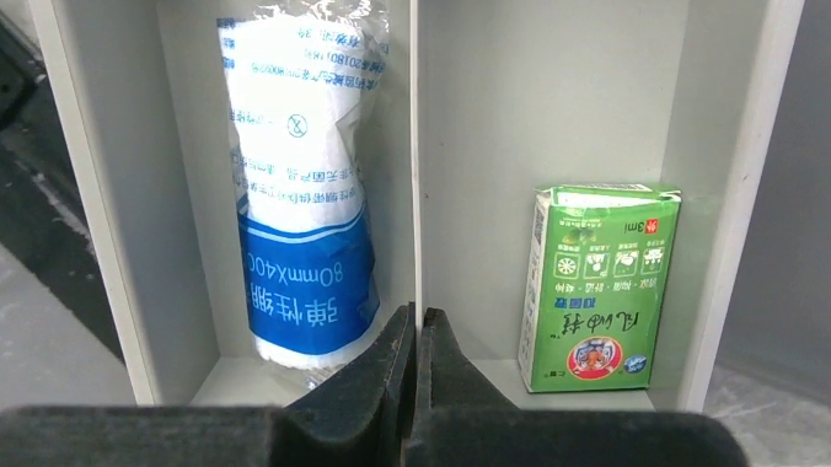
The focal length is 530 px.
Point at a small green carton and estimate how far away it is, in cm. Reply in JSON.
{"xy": [602, 226], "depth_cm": 13.3}
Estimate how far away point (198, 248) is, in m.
0.148
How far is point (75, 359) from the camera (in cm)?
40.3
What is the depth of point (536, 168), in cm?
14.6
